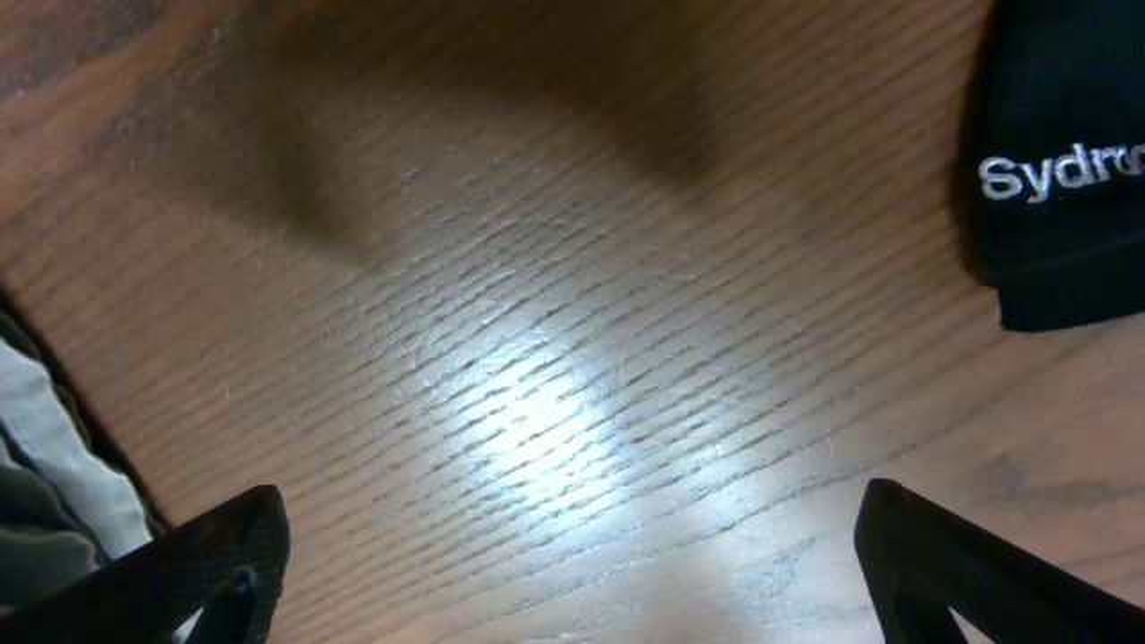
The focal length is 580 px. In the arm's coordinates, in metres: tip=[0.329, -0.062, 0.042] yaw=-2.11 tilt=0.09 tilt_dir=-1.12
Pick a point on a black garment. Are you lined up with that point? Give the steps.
Black garment: at (1056, 135)
Spot straight below the gripper: (556, 386)
Error right in the image ≈ 0.103 m
Error up in the image ≈ 0.060 m
Image right, in the arm's axes = (cos(yaw), sin(yaw)) = (cos(-2.11), sin(-2.11)) = (-0.513, -0.858)
Image up, in the arm's axes = (-sin(yaw), cos(yaw)) = (0.858, -0.513)
Move = error right × image right + error up × image up = 0.103 × (-0.513, -0.858) + 0.060 × (0.858, -0.513) = (-0.001, -0.119) m
Target = tip + move = (0.329, -0.062) + (-0.001, -0.119) = (0.328, -0.181) m
Distance to move = √((-0.001)² + (-0.119)²) = 0.119 m
Lined up (within 0.02 m)? 0.119 ≥ 0.02, so no
